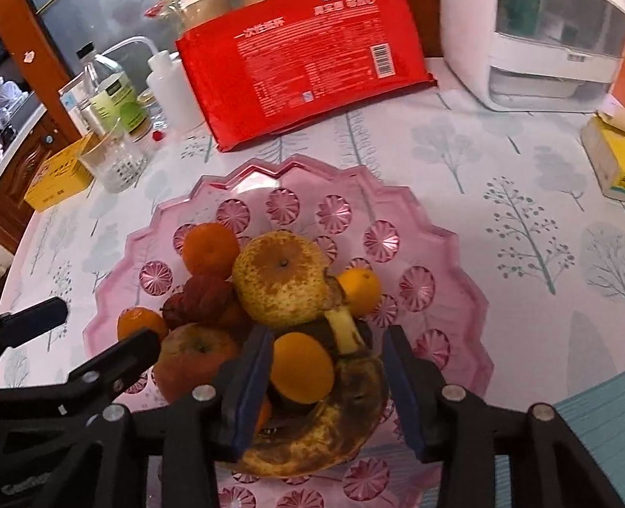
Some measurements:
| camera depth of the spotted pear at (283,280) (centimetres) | 19.3 |
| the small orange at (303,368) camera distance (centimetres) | 15.1 |
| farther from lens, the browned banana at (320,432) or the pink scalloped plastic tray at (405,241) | pink scalloped plastic tray |
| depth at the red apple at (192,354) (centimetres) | 18.0 |
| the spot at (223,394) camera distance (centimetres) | 8.1 |
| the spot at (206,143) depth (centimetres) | 39.6 |
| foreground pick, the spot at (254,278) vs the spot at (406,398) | spot at (406,398) |
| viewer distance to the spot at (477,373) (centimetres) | 13.6 |
